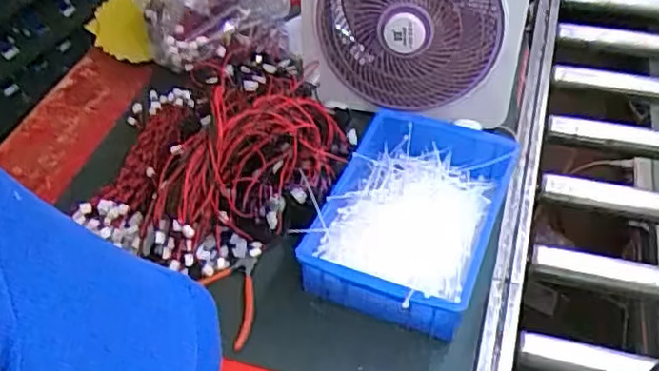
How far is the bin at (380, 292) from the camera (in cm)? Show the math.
Edge pixels: (436, 119), (370, 314)
True span: about 26.3 cm
Span in the image = sqrt((436 - 370)^2 + (314 - 119)^2) = 206 px
Focal length: about 690 px
Depth = focal length * true span / span in the image = 690 * 26.3 / 206 = 88.1 cm
